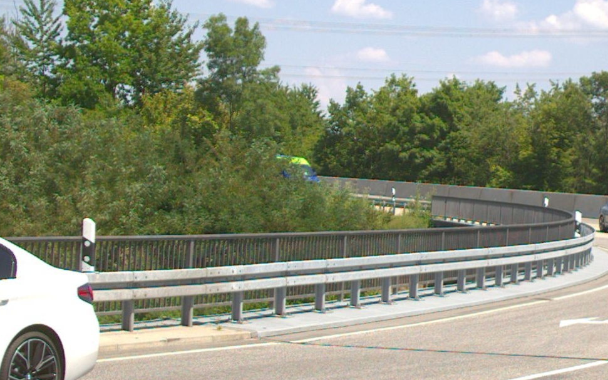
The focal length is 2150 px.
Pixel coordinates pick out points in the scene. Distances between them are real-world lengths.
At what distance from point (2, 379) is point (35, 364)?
389 mm

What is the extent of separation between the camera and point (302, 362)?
2145 cm

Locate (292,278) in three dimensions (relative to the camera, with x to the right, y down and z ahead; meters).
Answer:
(-0.14, 1.09, 26.66)

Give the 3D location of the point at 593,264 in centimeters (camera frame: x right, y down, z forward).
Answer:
(626, 160, 4615)

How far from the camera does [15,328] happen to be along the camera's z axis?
15.0 meters

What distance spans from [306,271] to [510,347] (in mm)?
3538

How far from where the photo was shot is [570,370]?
21.6m

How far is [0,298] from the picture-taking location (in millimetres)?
14980

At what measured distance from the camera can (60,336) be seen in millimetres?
15469

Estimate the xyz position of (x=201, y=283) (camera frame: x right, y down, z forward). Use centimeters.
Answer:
(-117, 106, 2450)

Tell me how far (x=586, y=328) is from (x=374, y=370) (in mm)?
7867

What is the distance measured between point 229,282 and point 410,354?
284 cm

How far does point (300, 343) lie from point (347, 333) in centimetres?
213

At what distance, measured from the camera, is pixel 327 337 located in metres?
25.3

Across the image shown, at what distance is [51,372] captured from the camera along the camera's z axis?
15.4 m

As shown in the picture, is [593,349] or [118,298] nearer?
[118,298]

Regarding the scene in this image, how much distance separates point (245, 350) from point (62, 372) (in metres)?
7.52

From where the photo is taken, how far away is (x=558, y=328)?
92.5ft

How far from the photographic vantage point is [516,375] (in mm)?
20836
